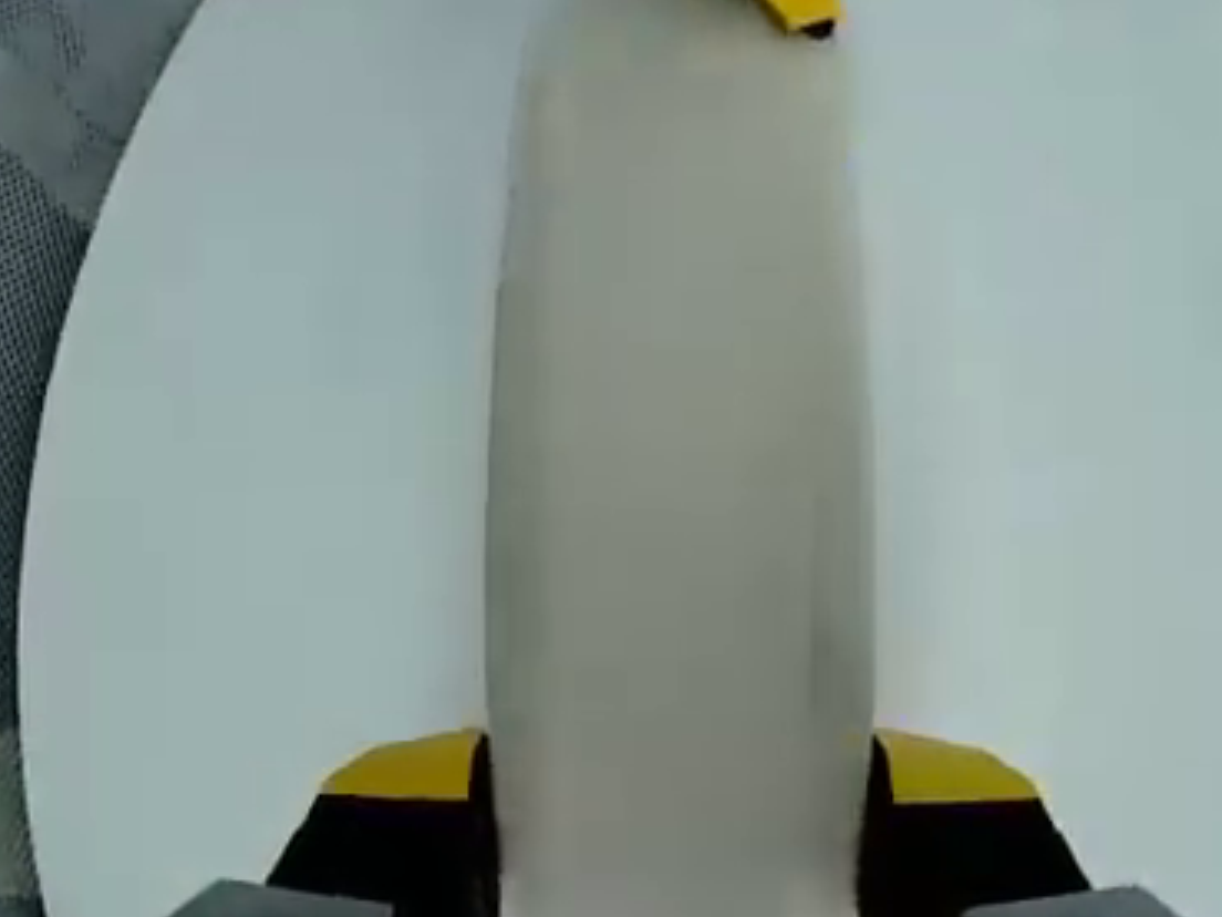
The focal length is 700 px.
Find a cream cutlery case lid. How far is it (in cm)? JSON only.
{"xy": [672, 616], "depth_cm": 9.9}
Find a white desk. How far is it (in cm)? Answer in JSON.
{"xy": [297, 317], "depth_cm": 16.6}
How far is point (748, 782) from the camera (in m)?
0.093
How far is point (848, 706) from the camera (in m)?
0.097
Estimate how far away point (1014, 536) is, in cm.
13.6
